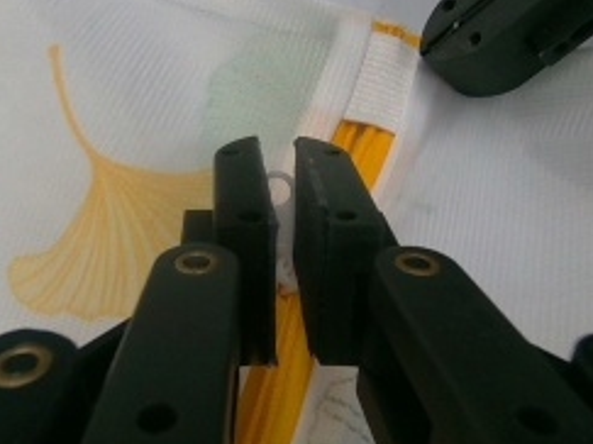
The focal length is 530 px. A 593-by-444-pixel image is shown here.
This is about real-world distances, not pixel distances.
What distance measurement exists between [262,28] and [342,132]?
0.111ft

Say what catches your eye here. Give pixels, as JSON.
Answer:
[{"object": "orange ribbed band", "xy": [359, 145]}]

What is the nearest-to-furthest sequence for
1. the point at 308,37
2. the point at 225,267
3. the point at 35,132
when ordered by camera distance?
1. the point at 225,267
2. the point at 35,132
3. the point at 308,37

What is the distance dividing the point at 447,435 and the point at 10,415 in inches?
1.49

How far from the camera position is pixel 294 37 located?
12.8 centimetres

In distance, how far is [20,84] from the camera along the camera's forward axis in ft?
0.365

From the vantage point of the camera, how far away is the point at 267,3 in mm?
131

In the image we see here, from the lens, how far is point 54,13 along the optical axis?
0.391 feet

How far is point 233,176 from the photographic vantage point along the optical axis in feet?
0.254

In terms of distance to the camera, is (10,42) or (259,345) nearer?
(259,345)

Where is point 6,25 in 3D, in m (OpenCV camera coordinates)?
(-0.069, -0.046, 0.116)

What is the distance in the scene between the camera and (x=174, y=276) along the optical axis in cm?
5.9

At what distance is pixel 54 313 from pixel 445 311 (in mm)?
73

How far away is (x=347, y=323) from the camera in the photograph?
6.9 cm

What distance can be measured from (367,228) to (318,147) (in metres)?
0.028

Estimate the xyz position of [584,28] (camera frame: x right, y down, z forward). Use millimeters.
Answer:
(58, -39, 111)

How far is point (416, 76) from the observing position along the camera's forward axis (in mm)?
128

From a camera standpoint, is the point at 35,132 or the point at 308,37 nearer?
the point at 35,132
